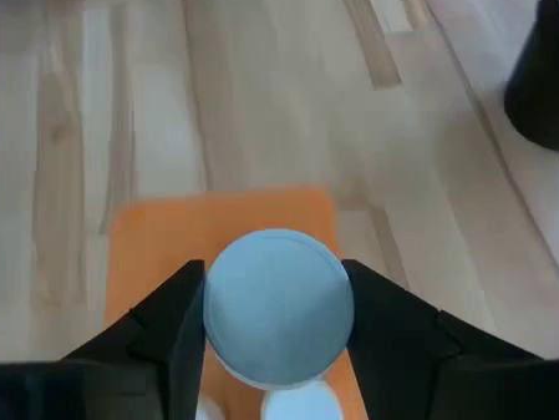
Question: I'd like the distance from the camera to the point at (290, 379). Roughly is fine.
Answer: 9 cm

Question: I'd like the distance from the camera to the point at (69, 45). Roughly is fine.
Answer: 36 cm

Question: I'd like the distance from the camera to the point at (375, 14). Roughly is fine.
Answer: 36 cm

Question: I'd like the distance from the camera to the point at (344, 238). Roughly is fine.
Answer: 29 cm

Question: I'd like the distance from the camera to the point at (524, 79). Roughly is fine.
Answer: 29 cm

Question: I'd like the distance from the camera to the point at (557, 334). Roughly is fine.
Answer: 26 cm

